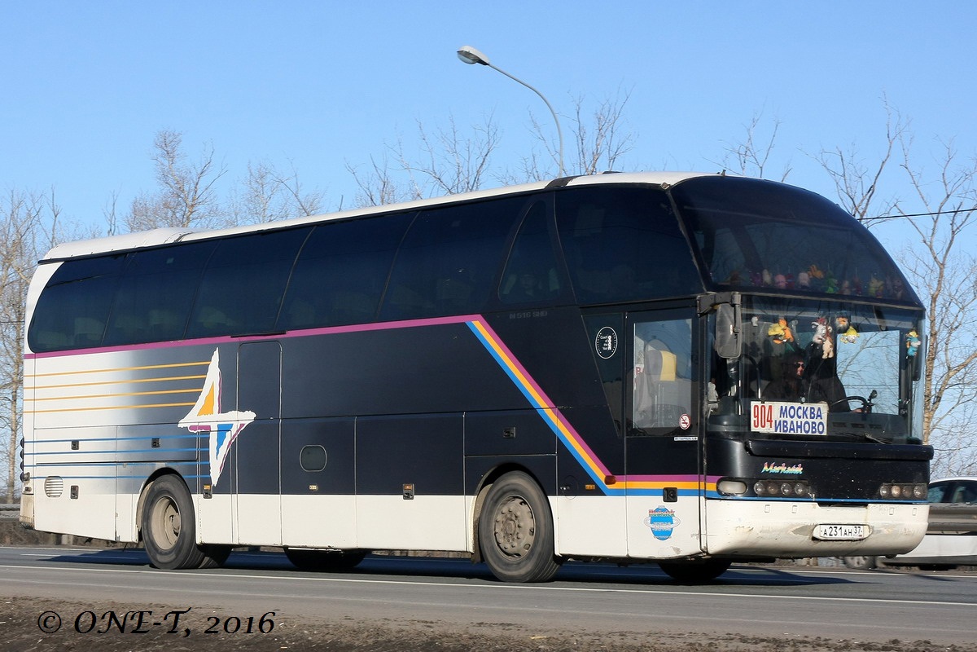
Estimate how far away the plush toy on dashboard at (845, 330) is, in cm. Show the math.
Edges: (845, 315), (845, 343)
Physical size: about 28.1 cm
Size in pixels = 343 - 315 = 28 px
Focal length: about 1470 px
Distance from the camera = focal length * physical size / size in pixels = 1470 * 28.1 / 28 = 1475.2 cm
